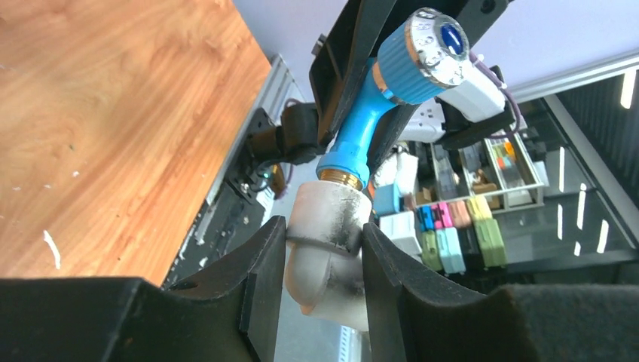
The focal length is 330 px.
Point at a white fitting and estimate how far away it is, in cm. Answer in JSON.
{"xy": [331, 207], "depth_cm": 14.2}
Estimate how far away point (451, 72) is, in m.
0.139
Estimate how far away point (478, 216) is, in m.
3.919
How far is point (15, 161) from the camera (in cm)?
26.3
